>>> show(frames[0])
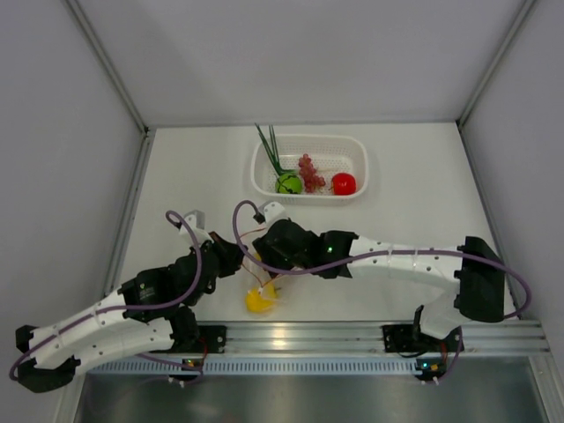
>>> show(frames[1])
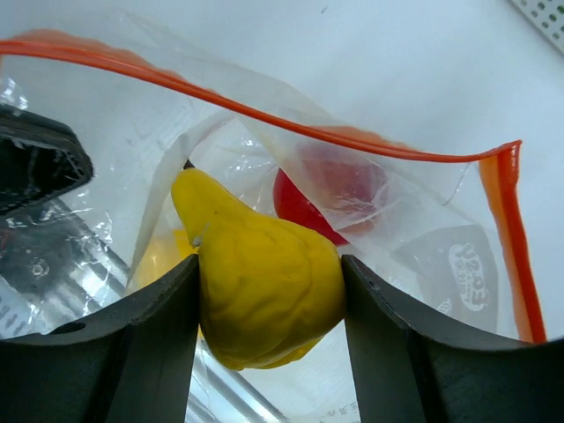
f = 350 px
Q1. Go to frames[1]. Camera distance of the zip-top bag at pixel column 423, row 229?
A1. 271 millimetres

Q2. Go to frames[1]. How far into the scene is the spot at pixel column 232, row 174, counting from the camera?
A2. 286 millimetres

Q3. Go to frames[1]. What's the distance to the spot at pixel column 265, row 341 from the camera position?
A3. 113 millimetres

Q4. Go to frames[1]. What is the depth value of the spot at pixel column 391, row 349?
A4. 77 millimetres

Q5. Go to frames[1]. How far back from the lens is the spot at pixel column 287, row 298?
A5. 112 millimetres

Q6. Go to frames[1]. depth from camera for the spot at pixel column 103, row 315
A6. 82 millimetres

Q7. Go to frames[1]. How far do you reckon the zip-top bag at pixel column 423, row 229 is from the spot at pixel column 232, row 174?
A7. 159 millimetres

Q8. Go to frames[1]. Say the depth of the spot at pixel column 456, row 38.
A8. 267 millimetres

